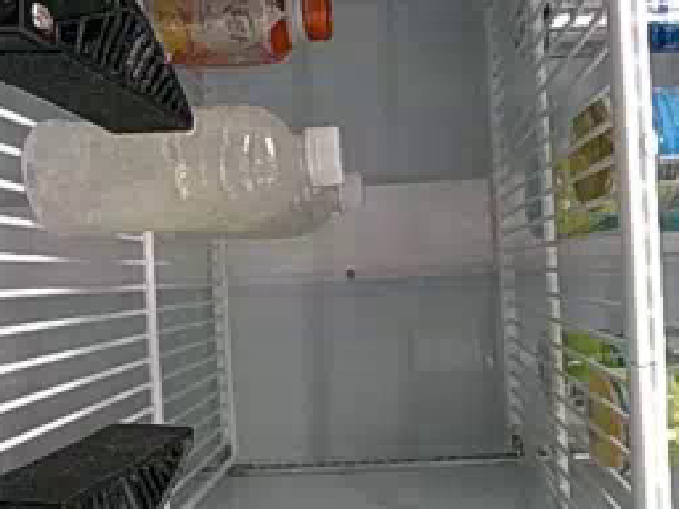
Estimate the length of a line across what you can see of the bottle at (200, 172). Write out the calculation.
Physical span ≈ 15.3 cm
Edges: (25, 172), (340, 172)
Apparent span = 340 − 25 = 315 px
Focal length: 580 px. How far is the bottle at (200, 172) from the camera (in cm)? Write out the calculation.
Depth = focal length × physical span ÷ apparent span = 580 × 15.3 ÷ 315 = 28.2 cm
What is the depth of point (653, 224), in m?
0.235
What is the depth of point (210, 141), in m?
0.277
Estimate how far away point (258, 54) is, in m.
0.442
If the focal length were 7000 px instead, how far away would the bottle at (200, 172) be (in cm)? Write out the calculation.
Depth = focal length × physical span ÷ apparent span = 7000 × 15.3 ÷ 315 = 340.0 cm
